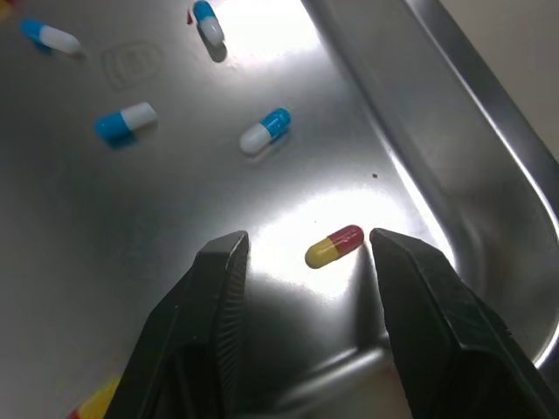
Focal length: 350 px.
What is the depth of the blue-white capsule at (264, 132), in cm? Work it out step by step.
True size ≈ 2.0 cm
Opposite edges: (242, 150), (289, 113)
Size in pixels = sqrt((289 - 242)^2 + (150 - 113)^2) = 60 px
Depth = focal length * true size / size in pixels = 350 * 2.0 / 60 = 11.7 cm
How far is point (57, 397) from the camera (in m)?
0.095
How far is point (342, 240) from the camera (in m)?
0.104
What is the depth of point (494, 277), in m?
0.093
